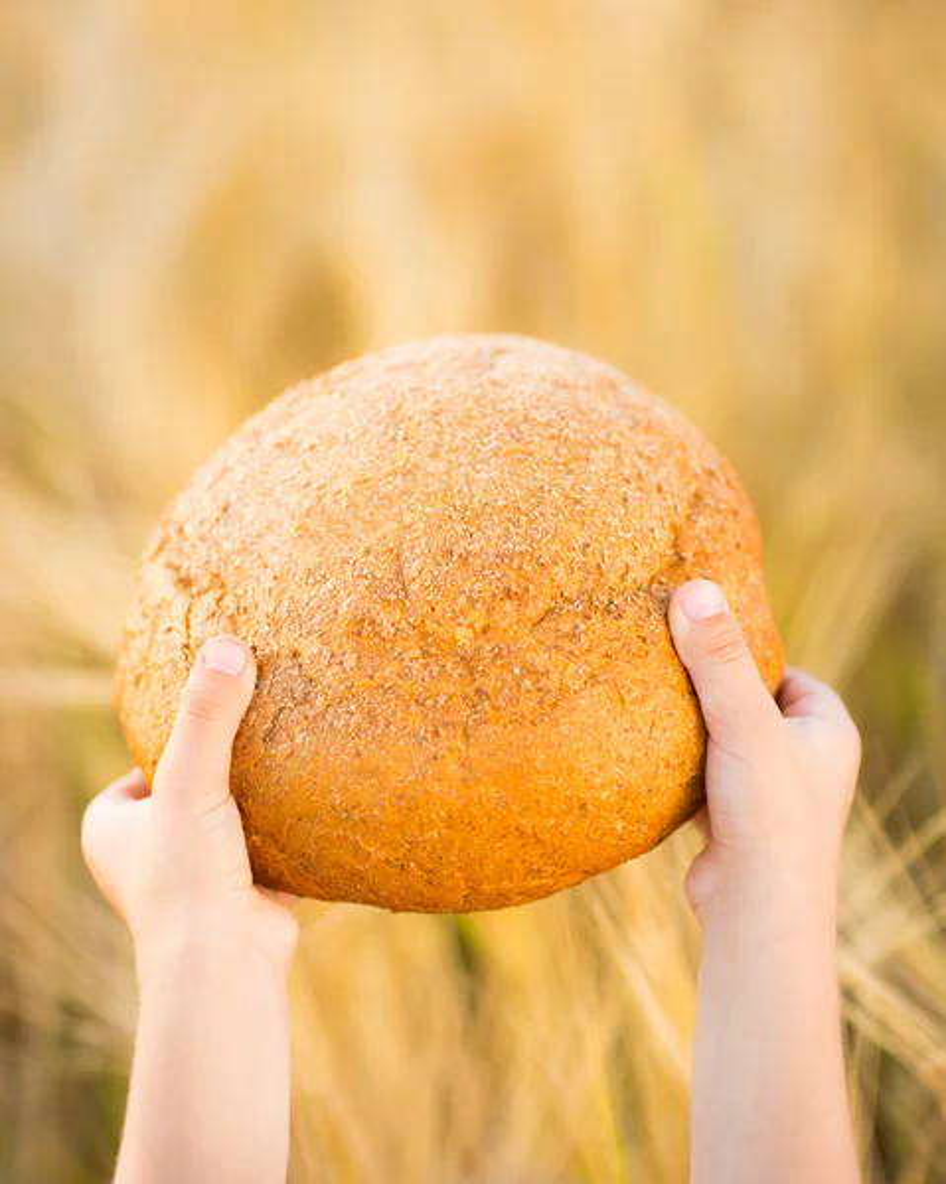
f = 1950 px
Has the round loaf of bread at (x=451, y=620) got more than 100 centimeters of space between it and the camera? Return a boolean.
False
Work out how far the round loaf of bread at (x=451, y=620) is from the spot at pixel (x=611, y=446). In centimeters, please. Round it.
Roughly 8 centimeters in a straight line.
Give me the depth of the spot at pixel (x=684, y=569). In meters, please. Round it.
Roughly 0.61 meters.
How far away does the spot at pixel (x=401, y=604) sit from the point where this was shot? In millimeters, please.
Looks like 583 millimeters.
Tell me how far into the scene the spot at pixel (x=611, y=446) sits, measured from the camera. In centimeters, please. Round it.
Close to 62 centimeters.
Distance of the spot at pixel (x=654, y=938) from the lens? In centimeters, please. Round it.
The depth is 79 centimeters.
